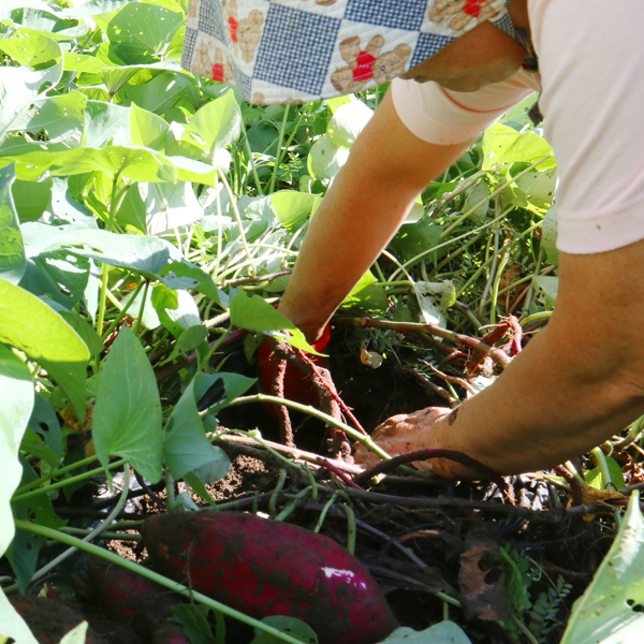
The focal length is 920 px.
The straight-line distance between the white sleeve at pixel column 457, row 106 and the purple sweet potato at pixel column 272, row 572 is 538 millimetres.
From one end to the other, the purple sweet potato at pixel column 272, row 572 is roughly 199 millimetres.
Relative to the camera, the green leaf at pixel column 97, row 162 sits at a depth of 833 millimetres.
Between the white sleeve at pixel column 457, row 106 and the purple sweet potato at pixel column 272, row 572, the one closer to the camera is the purple sweet potato.
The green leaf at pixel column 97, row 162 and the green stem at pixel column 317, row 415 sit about 326 millimetres from each other.
